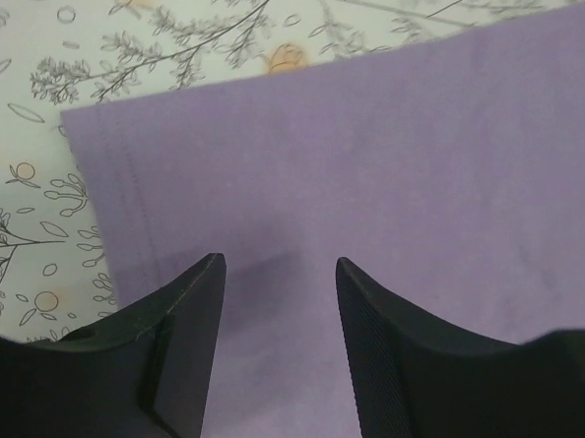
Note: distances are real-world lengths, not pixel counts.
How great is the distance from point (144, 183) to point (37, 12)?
0.077 meters

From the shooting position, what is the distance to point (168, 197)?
0.164 metres

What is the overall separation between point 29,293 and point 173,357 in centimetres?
11.3

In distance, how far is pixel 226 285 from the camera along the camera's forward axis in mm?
174

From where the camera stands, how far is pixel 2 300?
6.09 inches

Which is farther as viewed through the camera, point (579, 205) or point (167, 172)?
point (579, 205)

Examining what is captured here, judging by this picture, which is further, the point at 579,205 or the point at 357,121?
the point at 579,205

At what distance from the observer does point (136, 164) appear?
0.160 metres

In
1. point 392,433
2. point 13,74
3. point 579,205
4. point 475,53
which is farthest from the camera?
point 579,205

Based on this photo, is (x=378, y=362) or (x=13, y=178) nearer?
(x=378, y=362)

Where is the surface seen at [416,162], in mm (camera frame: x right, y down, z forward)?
(59, -27, 186)

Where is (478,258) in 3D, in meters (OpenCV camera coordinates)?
(0.095, 0.020, 0.200)

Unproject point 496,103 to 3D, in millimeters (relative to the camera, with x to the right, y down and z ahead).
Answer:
(101, -57, 192)

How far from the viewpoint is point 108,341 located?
6.7 centimetres

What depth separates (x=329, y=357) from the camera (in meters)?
0.189

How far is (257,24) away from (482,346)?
151mm

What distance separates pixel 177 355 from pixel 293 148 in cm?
11.1

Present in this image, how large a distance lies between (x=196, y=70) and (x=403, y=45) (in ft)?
0.311

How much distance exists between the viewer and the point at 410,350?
6.2 centimetres

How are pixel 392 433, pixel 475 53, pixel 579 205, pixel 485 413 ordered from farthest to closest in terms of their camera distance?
pixel 579 205 → pixel 475 53 → pixel 392 433 → pixel 485 413

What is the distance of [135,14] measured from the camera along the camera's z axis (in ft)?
0.501

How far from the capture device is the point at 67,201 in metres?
0.155

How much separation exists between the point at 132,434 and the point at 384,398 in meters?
0.047
